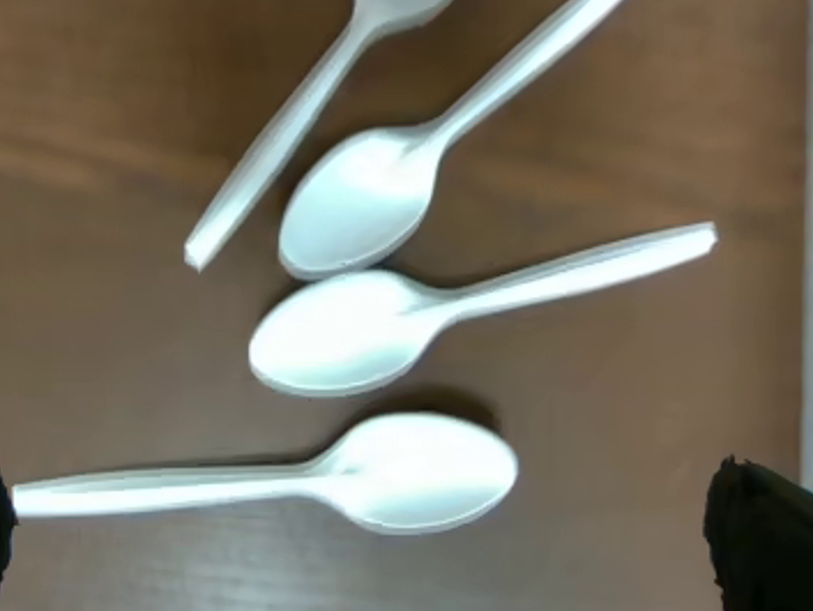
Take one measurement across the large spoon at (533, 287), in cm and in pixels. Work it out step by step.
Real size ≈ 16.9 cm
Opposite edges: (249, 358), (712, 243)
Size in pixels = √((712 - 249)² + (358 - 243)²) = 477 px
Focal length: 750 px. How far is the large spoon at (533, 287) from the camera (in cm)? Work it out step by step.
Depth = focal length · real size / size in pixels = 750 · 16.9 / 477 = 26.6 cm
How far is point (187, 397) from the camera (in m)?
0.26
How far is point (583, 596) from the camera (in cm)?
25.7
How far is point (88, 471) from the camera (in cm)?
25.4
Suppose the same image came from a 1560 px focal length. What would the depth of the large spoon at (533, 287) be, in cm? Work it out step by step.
Depth = focal length · real size / size in pixels = 1560 · 16.9 / 477 = 55.3 cm
